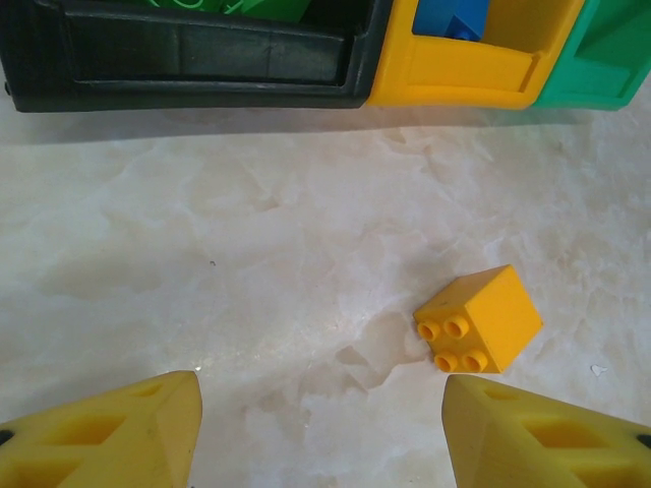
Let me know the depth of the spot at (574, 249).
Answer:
0.262 metres
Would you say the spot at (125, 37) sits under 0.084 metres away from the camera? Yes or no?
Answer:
no
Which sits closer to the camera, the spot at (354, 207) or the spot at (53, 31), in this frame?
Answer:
the spot at (53, 31)
